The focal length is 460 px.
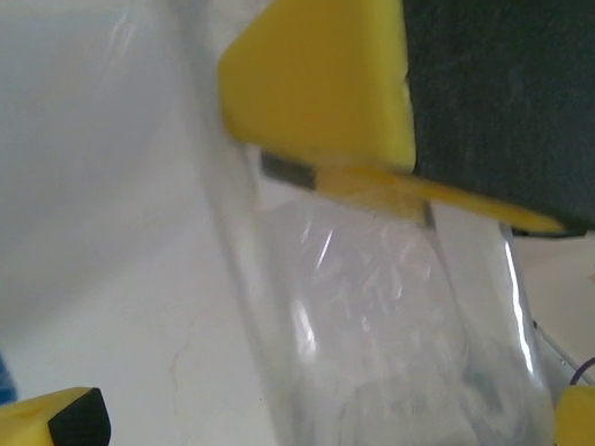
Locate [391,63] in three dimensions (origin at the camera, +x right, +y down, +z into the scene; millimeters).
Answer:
(14, -23, 66)

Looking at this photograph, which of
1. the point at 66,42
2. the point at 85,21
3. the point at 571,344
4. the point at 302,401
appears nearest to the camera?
the point at 302,401

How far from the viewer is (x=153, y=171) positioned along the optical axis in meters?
0.395

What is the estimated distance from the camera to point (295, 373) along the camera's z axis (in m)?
0.350

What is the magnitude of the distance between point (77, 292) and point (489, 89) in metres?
0.288

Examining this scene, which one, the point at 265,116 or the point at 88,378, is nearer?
the point at 265,116

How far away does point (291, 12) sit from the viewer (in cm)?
8.0

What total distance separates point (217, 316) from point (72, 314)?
10.0 cm

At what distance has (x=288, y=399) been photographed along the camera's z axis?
333 millimetres

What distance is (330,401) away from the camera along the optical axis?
35.1 cm

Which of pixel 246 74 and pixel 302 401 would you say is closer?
pixel 246 74

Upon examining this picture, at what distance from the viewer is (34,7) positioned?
0.428 meters

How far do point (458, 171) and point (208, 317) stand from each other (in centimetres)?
29.6

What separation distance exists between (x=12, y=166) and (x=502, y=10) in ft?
1.106

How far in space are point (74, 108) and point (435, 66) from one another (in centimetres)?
38.4

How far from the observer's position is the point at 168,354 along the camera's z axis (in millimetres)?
301

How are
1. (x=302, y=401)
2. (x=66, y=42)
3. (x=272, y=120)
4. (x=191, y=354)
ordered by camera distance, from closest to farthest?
(x=272, y=120), (x=191, y=354), (x=302, y=401), (x=66, y=42)

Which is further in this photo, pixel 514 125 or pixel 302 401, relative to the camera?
pixel 302 401

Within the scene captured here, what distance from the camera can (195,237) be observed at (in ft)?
1.236

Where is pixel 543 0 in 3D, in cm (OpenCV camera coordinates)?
(3.5, -3.2, 6.4)

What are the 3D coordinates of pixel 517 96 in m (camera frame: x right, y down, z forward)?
(0.032, -0.018, 0.065)

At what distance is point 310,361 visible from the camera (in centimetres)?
36.2

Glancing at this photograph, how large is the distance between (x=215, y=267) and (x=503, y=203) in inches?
12.68
